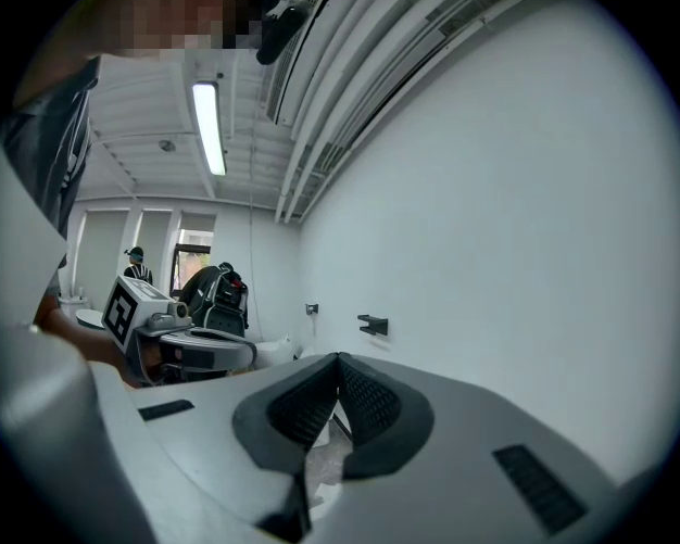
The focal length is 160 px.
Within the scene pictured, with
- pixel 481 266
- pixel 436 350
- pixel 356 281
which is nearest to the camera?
pixel 481 266

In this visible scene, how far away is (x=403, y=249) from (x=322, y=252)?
3.830 feet

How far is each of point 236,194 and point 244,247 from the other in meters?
0.869

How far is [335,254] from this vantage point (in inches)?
59.78

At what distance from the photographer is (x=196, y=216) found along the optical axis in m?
2.217

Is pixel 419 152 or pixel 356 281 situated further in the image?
pixel 356 281

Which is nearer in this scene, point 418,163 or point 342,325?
point 418,163

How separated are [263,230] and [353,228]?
1.995m

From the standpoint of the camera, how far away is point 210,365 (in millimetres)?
130

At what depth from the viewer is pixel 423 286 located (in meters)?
0.673

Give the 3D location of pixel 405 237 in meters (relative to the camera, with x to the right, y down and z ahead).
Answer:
(0.330, -0.175, 0.784)

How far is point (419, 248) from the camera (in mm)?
703

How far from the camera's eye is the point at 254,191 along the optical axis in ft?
7.533

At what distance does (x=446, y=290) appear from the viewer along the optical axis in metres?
0.569

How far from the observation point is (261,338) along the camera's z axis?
2405 millimetres

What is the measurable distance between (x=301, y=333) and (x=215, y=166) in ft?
8.005

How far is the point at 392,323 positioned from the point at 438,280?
0.333 metres

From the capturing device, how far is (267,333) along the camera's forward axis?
2451mm

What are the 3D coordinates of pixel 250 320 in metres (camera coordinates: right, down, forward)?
(-1.436, 0.784, 2.385)

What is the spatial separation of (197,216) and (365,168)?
2876mm

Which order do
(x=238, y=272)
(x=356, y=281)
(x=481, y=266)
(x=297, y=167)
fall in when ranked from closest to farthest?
(x=481, y=266) → (x=356, y=281) → (x=297, y=167) → (x=238, y=272)

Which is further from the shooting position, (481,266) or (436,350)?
(436,350)

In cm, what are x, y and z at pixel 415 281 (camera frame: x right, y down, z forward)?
(34.6, 4.5, 71.2)
